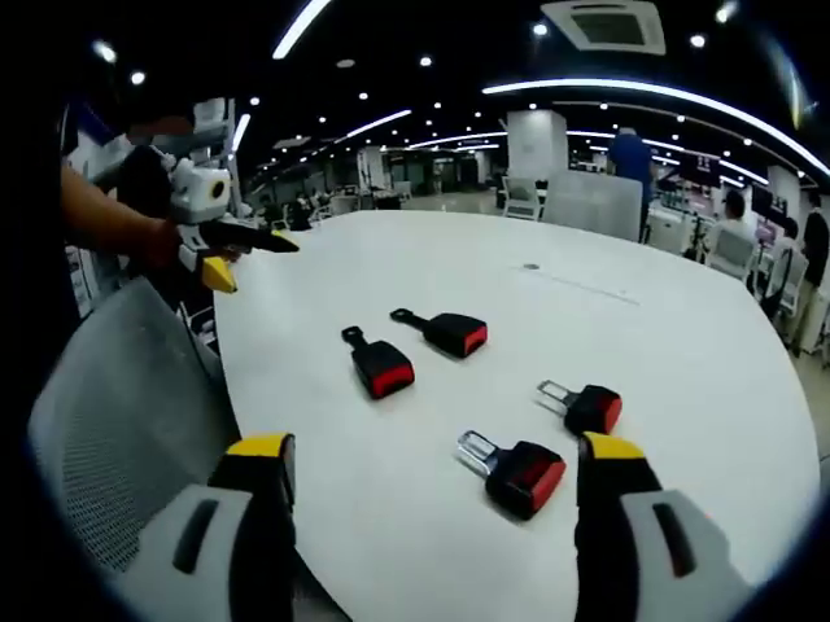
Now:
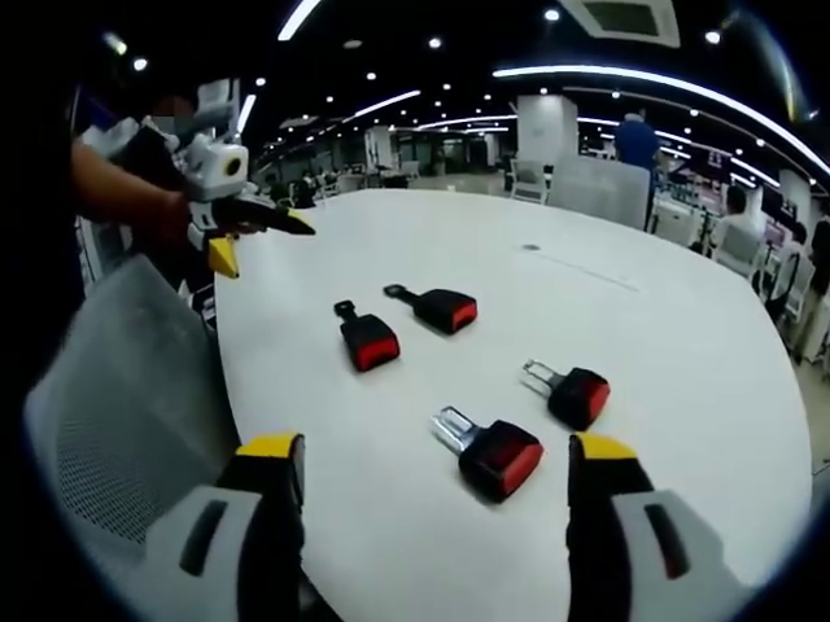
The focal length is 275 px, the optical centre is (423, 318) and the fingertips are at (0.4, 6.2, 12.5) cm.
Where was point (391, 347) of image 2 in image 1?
[406, 374]
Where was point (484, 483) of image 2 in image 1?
[512, 503]
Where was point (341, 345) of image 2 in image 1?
[354, 372]
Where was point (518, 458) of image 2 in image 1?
[544, 476]
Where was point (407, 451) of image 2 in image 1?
[431, 476]
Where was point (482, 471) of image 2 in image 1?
[511, 491]
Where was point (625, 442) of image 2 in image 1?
[634, 443]
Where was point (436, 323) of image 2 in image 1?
[447, 347]
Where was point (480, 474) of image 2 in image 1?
[509, 494]
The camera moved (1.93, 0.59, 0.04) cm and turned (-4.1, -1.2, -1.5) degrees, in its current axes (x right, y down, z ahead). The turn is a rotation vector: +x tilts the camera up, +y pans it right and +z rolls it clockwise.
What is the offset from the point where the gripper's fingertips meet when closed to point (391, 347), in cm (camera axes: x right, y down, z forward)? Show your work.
Match in image 1: (406, 374)
Lens distortion: small
With the camera's turn undone = (406, 374) rotated by (4.1, 1.2, 1.5) degrees = (411, 353)
Parallax in x = 411 − 391 = 20 px
Pixels from centre = 411 − 423 = -12 px
Depth = (focal length × move right − pixels from centre × move ahead) / parallax = (275 × 1.93 − (-12) × 0.04) / 20 = (530.75 − (-0.48)) / 20 = 531.23 / 20 = 26.6 cm
Right of the camera = (x − centre x) × depth / focal length = (391 − 423) × 26.6 / 275 = -3.1 cm
Down from the camera = (y − centre y) × depth / focal length = (347 − 318) × 26.6 / 275 = 2.8 cm
From the fingertips = (right, down, depth) − fingertips = (-3.1, 2.8, 26.6) − (0.4, 6.2, 12.5) = (-3.5, -3.4, 14.1) cm
If I closed now, would that point be between the fingertips? no
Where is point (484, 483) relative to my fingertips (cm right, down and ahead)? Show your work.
Match in image 1: (512, 503)
Lens distortion: too large to triangulate
Depth ≈ 15.0 cm
Right of the camera ≈ 3.9 cm
Down from the camera ≈ 10.7 cm
From the fingertips = (right, down, depth) − fingertips = (3.9, 10.7, 15.0) − (0.4, 6.2, 12.5) = (3.5, 4.5, 2.5) cm
If I closed now, would that point be between the fingertips? no
